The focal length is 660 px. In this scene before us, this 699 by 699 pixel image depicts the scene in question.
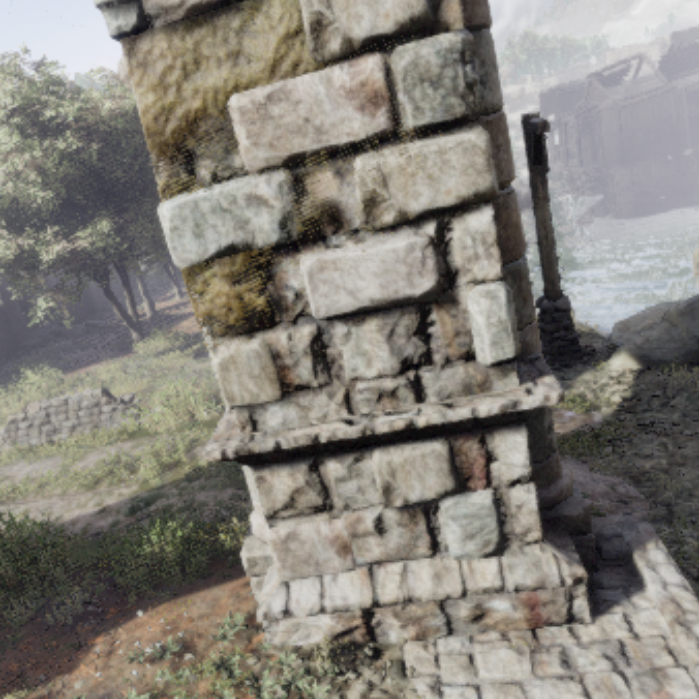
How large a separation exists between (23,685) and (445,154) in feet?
20.7

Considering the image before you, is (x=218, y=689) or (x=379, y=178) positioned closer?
(x=379, y=178)

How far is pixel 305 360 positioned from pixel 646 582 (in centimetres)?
388

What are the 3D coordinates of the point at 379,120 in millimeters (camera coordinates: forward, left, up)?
(4974, -204, 1698)

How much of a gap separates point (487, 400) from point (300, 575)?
2537mm

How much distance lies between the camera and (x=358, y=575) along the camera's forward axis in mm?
6357

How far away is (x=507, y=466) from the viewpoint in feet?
19.5

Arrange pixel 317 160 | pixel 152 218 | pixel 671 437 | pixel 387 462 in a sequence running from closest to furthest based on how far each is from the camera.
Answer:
pixel 317 160 → pixel 387 462 → pixel 671 437 → pixel 152 218

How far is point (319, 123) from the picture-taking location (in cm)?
498

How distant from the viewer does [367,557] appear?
249 inches

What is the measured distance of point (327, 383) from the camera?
18.9ft

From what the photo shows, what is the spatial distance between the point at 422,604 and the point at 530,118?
371 inches

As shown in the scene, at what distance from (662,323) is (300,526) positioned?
9.57 m

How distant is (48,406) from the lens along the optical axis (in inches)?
538

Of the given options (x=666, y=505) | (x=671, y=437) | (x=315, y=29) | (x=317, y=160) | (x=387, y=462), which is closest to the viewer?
(x=315, y=29)

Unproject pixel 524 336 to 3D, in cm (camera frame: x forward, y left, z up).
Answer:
(622, -157, 12)

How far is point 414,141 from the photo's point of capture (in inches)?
200

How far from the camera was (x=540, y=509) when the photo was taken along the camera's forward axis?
661cm

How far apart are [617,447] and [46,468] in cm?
988

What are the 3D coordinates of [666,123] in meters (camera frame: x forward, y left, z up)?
(64.76, -29.30, 21.13)

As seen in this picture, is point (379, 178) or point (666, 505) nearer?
point (379, 178)
